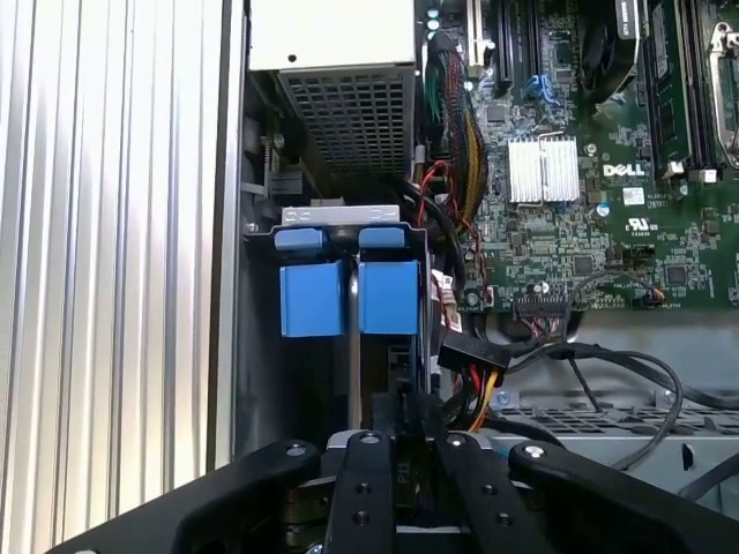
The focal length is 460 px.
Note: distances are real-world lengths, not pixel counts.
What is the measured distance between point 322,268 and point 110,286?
25.1cm

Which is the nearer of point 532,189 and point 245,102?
point 245,102

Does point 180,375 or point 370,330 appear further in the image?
point 180,375

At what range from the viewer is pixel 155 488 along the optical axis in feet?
1.06

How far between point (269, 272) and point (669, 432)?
199 mm

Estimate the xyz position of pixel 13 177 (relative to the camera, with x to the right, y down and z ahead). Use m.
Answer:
(-0.285, -0.084, 0.359)

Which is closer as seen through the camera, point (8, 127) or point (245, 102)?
point (245, 102)

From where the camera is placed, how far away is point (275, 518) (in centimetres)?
10.4

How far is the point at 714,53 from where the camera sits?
0.30 meters

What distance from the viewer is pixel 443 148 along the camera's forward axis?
307 millimetres

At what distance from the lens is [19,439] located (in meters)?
0.33

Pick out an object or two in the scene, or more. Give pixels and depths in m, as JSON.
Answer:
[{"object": "disk", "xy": [389, 298], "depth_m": 0.164}]

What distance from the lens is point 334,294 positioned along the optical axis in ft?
0.55

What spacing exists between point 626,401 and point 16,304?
44.5 centimetres

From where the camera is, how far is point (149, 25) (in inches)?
14.56

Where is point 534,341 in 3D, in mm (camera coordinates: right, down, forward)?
(102, 37, 284)

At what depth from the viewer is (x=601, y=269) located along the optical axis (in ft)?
0.97

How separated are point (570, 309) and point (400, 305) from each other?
174mm
